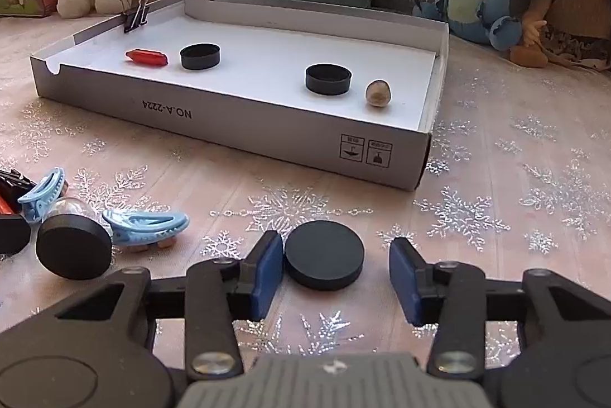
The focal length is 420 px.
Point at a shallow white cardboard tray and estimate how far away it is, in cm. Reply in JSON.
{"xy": [253, 103], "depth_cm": 21.8}
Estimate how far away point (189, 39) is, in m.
0.393
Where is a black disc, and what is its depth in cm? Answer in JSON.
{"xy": [324, 255], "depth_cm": 15.8}
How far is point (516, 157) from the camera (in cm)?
25.7
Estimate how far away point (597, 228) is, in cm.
19.9
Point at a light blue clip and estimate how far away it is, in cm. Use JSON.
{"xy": [132, 227], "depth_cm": 16.2}
